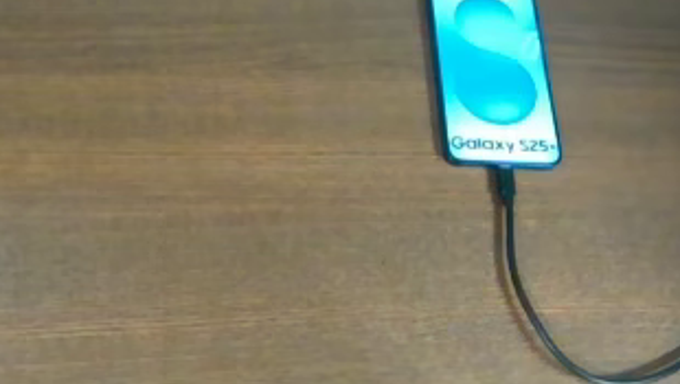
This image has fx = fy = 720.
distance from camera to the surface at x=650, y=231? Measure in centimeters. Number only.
48.0

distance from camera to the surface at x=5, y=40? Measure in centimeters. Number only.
43.2

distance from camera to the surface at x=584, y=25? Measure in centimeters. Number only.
54.1

